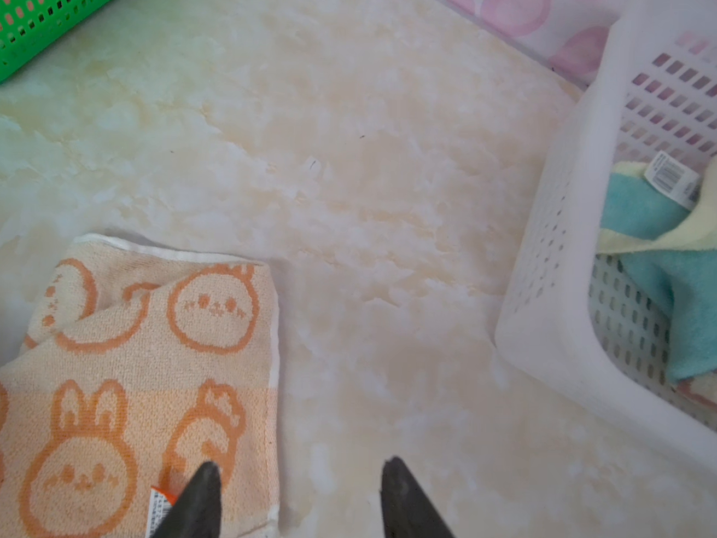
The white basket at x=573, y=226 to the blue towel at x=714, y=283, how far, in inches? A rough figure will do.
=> 6
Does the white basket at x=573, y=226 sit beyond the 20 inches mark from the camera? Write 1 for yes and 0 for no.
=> 0
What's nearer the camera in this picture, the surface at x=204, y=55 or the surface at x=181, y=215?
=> surface at x=181, y=215
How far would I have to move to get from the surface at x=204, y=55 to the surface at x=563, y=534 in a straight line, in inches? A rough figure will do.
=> 16
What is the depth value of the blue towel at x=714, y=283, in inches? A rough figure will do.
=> 10
